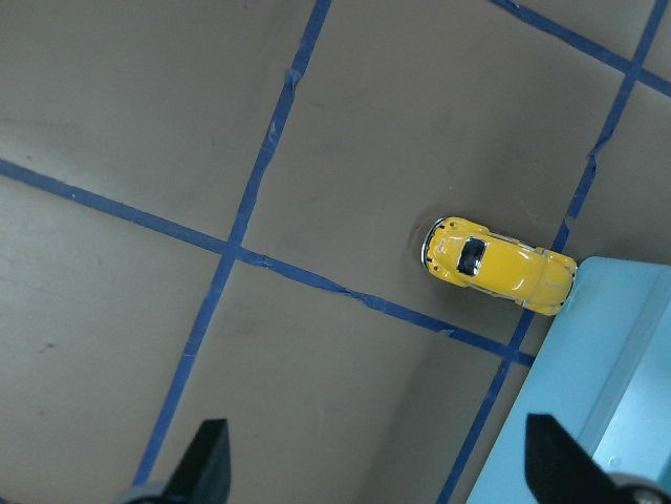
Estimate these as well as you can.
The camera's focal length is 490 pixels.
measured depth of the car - 13.7 inches
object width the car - 1.6 inches
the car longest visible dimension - 4.6 inches
